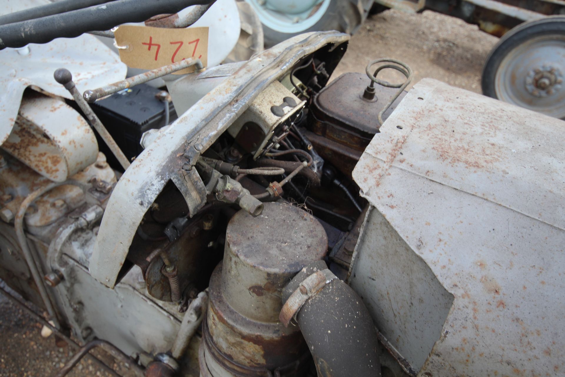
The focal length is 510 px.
**Question:** Give an estimate of the distance between the cardboard auction tag at (161, 46) and the black battery at (130, 118).
**Answer:** 9.5in.

**Question:** How long does the hose clamp measure from end to end?
**Answer:** 3.2in.

**Question:** Which is farther from the spot the photo was taken from, the cardboard auction tag or the hose clamp?
**Answer:** The cardboard auction tag.

**Question:** i need the depth for the black battery
**Answer:** 36.8in.

**Question:** Report the longest visible dimension of the cardboard auction tag.
**Answer:** 5.2in.

